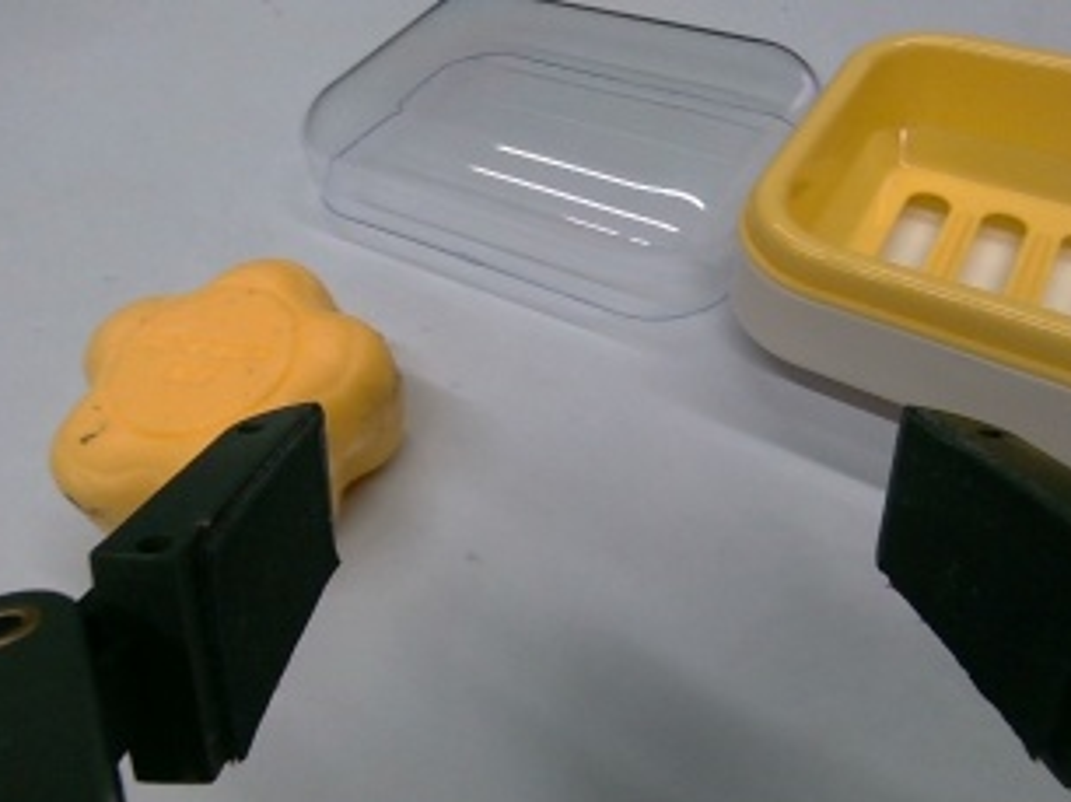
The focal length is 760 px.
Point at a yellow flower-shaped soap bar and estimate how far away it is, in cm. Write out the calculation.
Location: (215, 355)
Edges: (74, 408), (393, 368)
Size in the image = √((393 − 74)² + (408 − 368)²) = 321 px
Physical size ≈ 5.7 cm
Distance from the camera = focal length × physical size ÷ size in the image = 760 × 5.7 ÷ 321 = 13.5 cm
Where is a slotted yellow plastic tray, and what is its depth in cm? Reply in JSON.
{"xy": [1020, 201], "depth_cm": 18.1}
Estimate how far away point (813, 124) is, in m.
0.165
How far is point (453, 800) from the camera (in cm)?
12.3
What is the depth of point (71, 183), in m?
0.242
